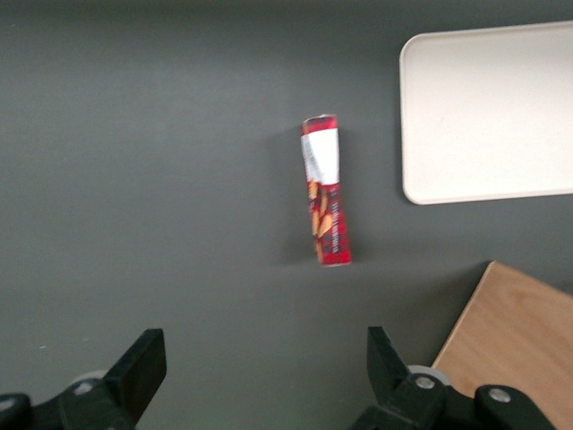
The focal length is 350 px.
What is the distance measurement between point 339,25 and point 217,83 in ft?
0.699

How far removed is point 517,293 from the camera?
1.691ft

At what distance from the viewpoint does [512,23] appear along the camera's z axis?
0.536 m

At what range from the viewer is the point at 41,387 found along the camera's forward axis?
65.5 cm

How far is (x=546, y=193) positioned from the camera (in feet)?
1.899

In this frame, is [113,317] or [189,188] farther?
[113,317]

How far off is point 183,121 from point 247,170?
0.131m

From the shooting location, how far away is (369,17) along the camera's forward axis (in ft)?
1.761

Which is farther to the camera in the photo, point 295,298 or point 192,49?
point 295,298

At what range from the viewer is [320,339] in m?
0.632

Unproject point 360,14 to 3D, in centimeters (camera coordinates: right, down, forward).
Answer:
(11.1, -31.8, 53.6)

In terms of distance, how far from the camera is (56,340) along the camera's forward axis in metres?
0.638

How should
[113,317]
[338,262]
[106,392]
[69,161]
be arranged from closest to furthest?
[106,392] → [338,262] → [69,161] → [113,317]

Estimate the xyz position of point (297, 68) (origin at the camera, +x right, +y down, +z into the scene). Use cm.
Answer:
(1.4, -24.1, 55.1)

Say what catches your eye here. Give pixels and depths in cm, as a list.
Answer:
- box [327, 189]: 48.1 cm
- tray [489, 112]: 55.8 cm

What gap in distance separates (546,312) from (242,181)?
47.7cm

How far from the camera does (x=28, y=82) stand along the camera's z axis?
21.98 inches

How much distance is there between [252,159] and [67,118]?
0.312m
